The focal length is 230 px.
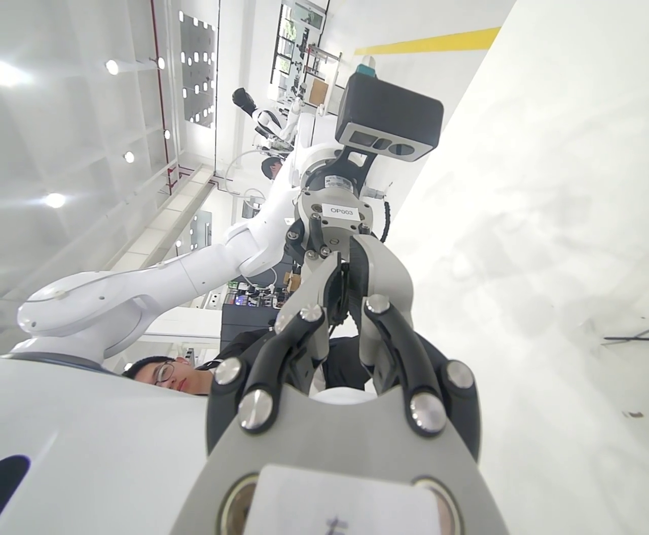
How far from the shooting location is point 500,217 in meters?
0.332

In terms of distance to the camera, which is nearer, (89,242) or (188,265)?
(188,265)

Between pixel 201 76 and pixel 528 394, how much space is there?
7.907 metres

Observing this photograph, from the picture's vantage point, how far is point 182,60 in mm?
5359

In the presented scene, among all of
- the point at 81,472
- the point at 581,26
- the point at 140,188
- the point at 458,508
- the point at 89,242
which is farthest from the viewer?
the point at 140,188

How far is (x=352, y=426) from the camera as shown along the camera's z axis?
0.184 feet

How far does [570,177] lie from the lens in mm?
264

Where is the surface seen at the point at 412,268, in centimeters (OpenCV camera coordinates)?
(14.9, 3.9, 48.9)

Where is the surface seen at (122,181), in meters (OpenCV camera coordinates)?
(-4.677, -1.460, 4.779)

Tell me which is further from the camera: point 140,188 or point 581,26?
point 140,188

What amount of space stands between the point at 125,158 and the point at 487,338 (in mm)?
6795

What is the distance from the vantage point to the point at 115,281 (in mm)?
392

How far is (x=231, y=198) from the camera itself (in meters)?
6.419

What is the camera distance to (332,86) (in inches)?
90.23

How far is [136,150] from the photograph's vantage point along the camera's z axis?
492.4 centimetres

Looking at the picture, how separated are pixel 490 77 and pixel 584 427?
510mm

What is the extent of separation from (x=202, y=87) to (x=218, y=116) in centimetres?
66.7

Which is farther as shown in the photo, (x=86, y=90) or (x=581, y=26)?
(x=86, y=90)

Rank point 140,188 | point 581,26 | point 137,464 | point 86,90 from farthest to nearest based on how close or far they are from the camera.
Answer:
point 140,188
point 86,90
point 581,26
point 137,464

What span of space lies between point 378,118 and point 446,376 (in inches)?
5.70

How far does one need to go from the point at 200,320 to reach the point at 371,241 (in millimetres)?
5329

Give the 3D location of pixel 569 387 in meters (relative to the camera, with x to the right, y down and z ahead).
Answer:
(0.228, 0.139, 0.229)

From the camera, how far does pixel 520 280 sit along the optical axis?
290mm
